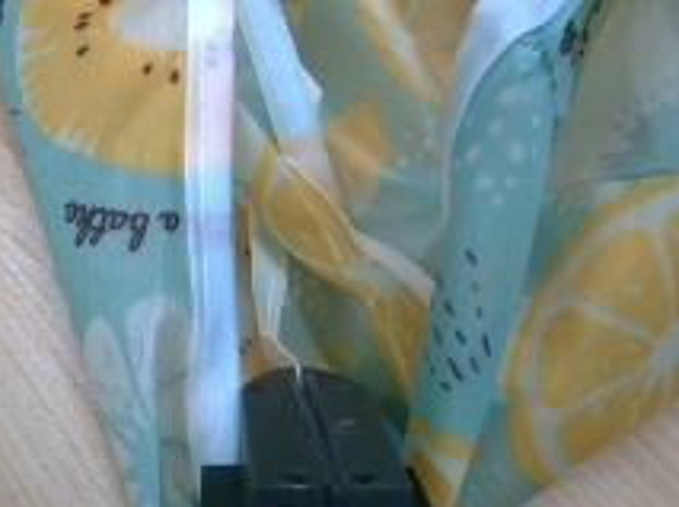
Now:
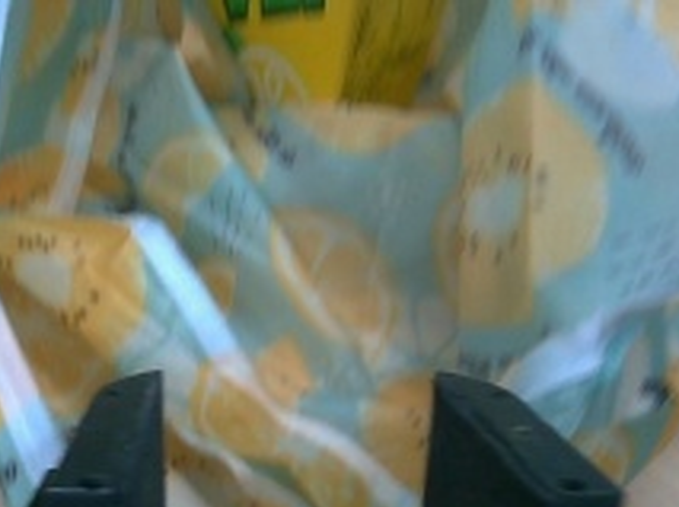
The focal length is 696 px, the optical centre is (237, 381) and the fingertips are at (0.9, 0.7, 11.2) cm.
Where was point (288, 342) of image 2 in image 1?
[367, 109]
